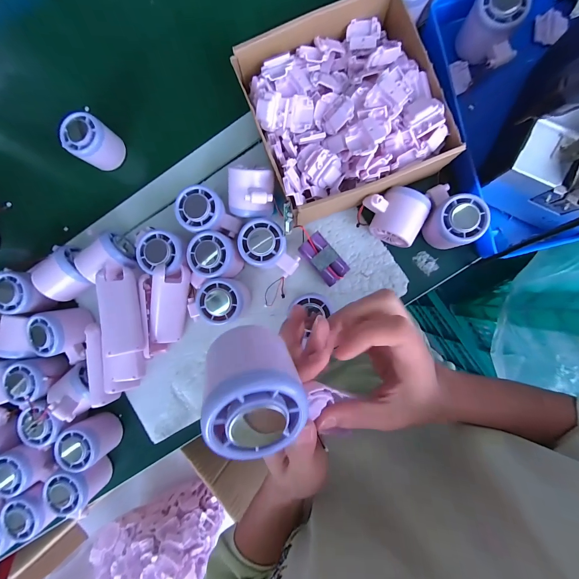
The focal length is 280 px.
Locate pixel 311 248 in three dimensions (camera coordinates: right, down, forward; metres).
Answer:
(0.028, -0.052, 0.357)

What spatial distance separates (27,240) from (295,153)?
527 mm

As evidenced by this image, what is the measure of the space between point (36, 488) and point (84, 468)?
0.10 meters

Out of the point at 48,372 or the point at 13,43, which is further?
the point at 13,43

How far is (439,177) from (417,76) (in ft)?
0.38

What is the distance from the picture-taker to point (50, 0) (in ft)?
1.73

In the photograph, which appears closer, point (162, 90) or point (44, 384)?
point (44, 384)

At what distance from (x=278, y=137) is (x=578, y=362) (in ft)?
1.58

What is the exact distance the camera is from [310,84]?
321 millimetres

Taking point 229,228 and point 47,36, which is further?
point 47,36

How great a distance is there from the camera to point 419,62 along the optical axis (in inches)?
12.28

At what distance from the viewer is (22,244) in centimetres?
49.7

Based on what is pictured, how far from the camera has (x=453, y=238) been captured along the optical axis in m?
0.32

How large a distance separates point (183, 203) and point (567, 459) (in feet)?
1.42

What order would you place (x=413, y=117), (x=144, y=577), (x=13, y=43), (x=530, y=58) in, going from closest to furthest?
1. (x=413, y=117)
2. (x=530, y=58)
3. (x=144, y=577)
4. (x=13, y=43)

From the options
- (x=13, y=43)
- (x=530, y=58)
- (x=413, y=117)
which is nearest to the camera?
(x=413, y=117)

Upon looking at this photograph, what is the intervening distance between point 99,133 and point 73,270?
0.598 feet

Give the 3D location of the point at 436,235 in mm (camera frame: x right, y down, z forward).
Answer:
(174, -64, 331)

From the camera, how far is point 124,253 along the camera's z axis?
1.153 feet

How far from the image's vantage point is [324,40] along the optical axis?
32.5cm

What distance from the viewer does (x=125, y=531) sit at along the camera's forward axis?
0.50 meters

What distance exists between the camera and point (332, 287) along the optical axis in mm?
368

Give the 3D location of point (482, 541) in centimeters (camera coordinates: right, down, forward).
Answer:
(12.4, 16.2, 18.1)
